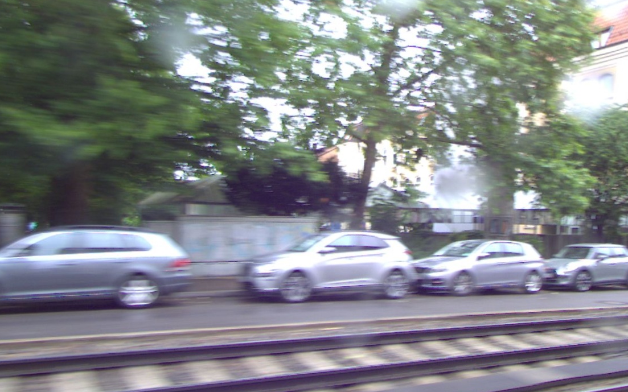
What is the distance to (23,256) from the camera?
9.70 m

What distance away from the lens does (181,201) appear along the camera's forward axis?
22.7 metres

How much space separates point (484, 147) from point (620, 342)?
17140 mm

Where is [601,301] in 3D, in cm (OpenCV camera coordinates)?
(662, 232, 1238)

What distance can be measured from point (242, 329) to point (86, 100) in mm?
5829

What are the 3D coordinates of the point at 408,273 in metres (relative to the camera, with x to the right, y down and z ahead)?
(2.28, 1.82, 13.30)

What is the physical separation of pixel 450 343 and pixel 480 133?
51.3 ft

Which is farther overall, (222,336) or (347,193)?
(347,193)

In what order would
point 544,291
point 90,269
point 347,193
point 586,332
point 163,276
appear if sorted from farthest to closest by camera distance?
point 347,193 > point 544,291 > point 163,276 > point 90,269 > point 586,332

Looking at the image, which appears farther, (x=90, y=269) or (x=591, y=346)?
(x=90, y=269)

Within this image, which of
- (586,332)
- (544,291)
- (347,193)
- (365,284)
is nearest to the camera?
(586,332)

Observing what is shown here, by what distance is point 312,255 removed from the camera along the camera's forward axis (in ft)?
40.0

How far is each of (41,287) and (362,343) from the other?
5813mm

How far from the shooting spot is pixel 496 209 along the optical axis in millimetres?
23173

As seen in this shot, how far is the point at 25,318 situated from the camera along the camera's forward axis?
9.55 metres

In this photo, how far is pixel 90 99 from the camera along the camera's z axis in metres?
10.8

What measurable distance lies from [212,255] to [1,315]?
21.4 ft

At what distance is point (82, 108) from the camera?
11.1 m

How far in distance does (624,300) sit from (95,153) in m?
12.3

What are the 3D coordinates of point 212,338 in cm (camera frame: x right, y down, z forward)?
(-129, 174, 705)

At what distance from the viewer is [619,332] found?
8.86m

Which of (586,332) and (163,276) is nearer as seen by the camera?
(586,332)

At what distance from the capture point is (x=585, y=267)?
16.6m
